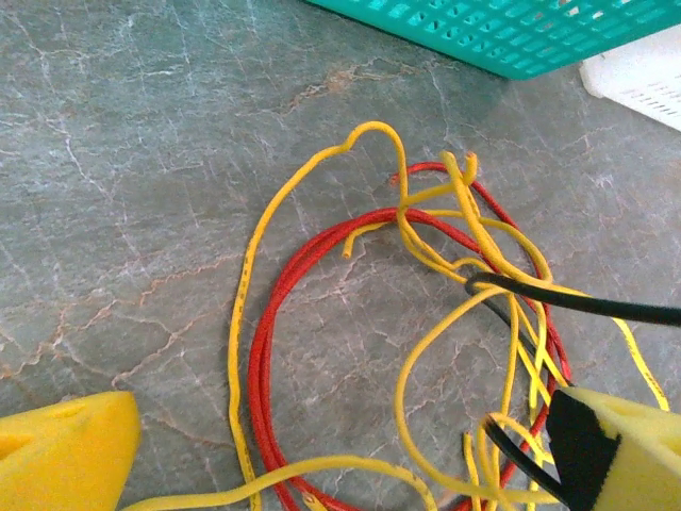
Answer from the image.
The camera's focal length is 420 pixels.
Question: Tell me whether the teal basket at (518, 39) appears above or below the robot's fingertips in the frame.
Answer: above

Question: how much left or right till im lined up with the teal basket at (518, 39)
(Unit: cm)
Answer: right by 8.5

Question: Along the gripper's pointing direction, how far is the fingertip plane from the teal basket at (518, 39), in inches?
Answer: 6.3

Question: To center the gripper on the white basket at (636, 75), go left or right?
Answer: right

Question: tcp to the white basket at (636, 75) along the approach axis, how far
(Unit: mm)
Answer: 226

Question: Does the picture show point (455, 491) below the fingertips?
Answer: yes

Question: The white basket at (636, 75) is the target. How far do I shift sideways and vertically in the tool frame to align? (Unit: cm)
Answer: right by 19.0 / up by 6.1

